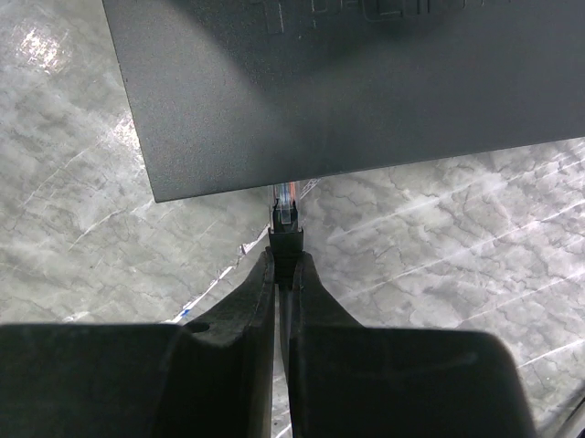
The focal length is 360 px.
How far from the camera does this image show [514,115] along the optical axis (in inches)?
4.60

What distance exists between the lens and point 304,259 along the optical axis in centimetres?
13.1

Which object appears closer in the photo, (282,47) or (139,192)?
(282,47)

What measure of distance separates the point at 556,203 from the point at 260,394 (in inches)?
6.05

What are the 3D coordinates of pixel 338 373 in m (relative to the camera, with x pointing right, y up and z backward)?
(0.003, -0.014, -0.031)

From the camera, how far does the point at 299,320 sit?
0.262 ft

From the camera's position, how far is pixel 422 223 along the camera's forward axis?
15.3 cm

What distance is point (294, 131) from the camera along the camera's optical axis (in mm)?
112

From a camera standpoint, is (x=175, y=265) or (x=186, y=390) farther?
(x=175, y=265)

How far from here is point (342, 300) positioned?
16.1 centimetres

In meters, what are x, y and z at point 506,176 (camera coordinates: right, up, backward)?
(0.087, 0.017, -0.150)

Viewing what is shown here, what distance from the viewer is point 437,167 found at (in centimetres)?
14.6

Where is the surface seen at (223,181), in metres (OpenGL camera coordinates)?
(-0.024, 0.012, -0.115)

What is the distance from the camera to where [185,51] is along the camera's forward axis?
4.05 inches

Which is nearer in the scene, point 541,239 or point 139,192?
point 139,192

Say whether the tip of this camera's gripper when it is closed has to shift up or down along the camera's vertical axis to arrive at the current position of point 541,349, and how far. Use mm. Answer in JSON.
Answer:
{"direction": "down", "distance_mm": 48}

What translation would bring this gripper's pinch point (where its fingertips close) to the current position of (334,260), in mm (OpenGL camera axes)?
(20, 0, -5)

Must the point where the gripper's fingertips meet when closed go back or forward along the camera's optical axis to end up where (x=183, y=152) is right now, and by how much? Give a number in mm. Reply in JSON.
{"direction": "back", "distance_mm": 38}

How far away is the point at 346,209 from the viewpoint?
148mm

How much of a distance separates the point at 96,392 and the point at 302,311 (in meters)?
0.058

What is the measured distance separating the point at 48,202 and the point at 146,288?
0.164 ft

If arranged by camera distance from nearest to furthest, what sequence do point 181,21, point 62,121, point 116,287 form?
point 181,21 < point 62,121 < point 116,287

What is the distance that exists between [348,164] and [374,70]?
0.096 feet

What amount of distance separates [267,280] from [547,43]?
4.48 inches

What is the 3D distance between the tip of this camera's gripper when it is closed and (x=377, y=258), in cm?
4.0

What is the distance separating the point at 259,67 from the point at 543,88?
9.1 cm

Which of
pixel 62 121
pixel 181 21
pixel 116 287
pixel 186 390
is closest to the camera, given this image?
pixel 186 390
